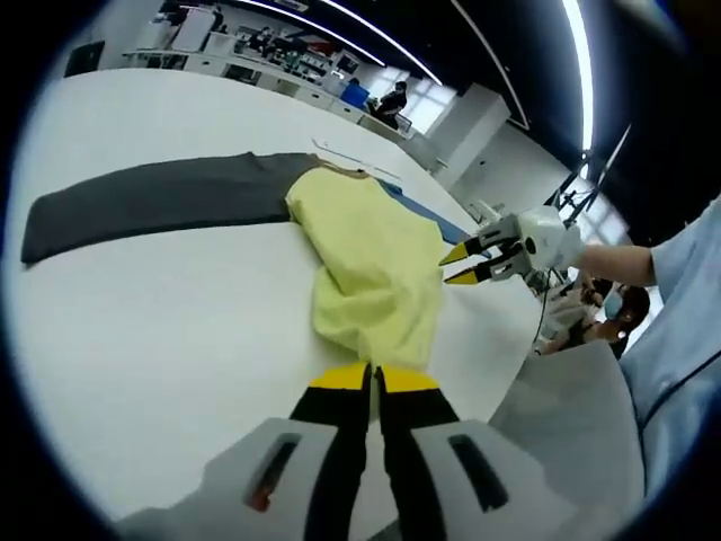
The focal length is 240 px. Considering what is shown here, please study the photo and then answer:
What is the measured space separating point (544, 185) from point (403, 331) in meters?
5.250

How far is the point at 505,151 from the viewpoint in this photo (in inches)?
163.84

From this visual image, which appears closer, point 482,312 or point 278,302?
point 278,302

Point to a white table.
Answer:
(147, 327)

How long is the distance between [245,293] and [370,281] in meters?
0.108

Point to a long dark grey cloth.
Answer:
(158, 201)

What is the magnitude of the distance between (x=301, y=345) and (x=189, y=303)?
8.6 cm

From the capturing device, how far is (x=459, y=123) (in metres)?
3.668

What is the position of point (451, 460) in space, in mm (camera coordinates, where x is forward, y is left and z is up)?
(45, -22, -53)

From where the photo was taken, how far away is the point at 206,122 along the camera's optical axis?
298 mm

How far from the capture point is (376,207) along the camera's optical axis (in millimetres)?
376

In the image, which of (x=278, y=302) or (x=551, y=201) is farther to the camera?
(x=551, y=201)

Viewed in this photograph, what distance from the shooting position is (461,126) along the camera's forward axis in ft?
11.936

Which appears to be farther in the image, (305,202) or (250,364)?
(305,202)

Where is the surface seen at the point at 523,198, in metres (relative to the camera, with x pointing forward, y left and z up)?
(4.036, -3.141, 1.362)

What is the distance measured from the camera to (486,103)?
3254mm

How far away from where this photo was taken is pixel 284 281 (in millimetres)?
189

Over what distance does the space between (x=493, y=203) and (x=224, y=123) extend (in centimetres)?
514.2

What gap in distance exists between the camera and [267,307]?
0.163m

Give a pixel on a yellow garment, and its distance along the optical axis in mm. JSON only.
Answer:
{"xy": [372, 265], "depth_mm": 225}
